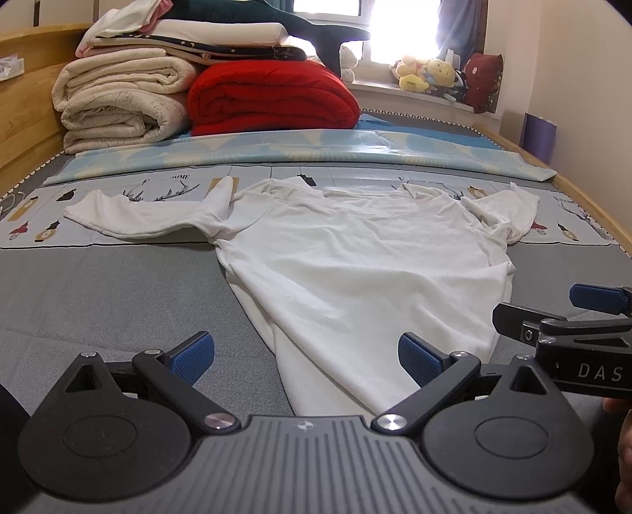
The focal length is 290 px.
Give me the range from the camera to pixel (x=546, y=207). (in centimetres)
61.9 cm.
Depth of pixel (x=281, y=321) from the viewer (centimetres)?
28.2 cm.
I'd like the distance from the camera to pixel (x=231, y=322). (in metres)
0.305 m.
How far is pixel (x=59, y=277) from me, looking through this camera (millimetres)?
335 mm.
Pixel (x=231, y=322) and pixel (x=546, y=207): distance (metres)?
0.844 m.
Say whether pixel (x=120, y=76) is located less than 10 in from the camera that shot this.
No.
